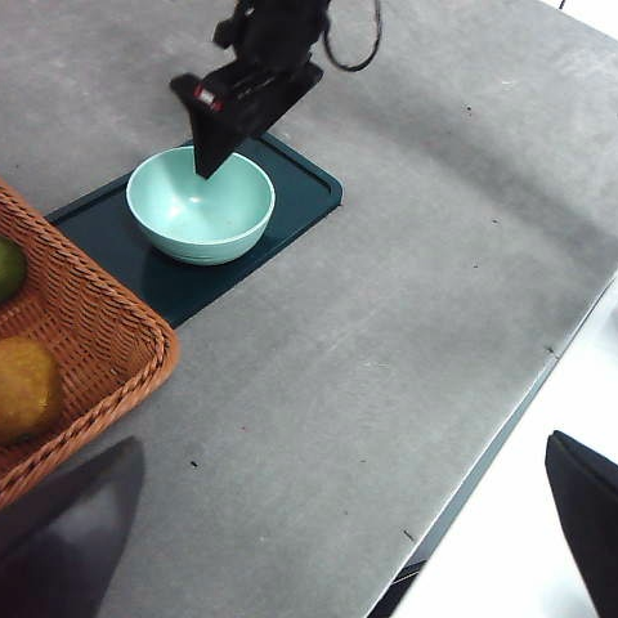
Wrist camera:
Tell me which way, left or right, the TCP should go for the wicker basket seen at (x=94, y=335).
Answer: left
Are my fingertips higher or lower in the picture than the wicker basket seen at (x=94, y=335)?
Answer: lower
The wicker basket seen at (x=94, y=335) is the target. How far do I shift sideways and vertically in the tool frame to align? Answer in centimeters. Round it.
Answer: 19 cm to the left, then 10 cm down
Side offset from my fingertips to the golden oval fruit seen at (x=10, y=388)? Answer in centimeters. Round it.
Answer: 21 cm to the left
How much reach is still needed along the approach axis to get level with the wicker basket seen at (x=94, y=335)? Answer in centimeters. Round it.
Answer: 30 cm
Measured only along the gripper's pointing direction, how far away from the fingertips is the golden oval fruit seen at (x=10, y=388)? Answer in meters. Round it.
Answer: 0.22 m
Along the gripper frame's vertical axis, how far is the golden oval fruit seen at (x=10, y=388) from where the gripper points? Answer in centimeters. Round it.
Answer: 10 cm down
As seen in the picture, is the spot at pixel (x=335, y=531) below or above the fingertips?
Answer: below
